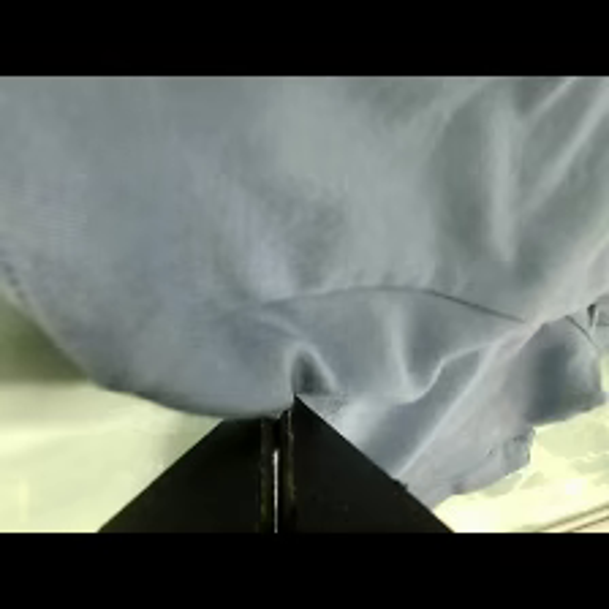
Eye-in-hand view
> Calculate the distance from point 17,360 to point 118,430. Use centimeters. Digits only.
3.7
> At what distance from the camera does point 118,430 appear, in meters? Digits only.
0.163
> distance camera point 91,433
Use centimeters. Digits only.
16.0
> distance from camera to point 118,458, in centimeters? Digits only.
17.0
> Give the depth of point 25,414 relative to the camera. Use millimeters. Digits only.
146
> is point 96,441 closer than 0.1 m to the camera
No
